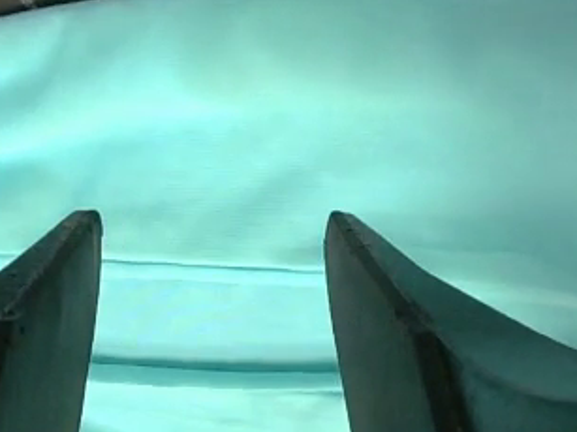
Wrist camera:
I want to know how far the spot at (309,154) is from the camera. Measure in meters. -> around 0.204 m
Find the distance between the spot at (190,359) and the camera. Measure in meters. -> around 0.270 m
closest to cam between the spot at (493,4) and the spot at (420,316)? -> the spot at (420,316)
